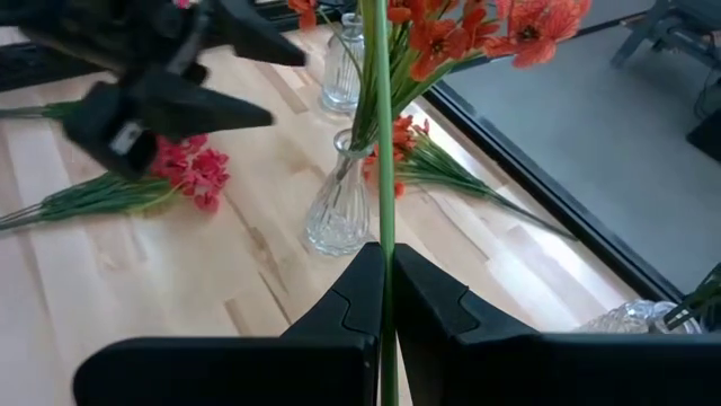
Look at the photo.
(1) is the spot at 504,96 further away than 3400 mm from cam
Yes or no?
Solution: No
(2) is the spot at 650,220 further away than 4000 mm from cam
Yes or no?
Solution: No
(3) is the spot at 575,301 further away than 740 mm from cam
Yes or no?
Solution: No
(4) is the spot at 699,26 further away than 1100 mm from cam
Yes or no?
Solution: Yes
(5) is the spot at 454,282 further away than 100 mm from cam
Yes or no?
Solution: No
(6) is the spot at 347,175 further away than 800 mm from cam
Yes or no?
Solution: No
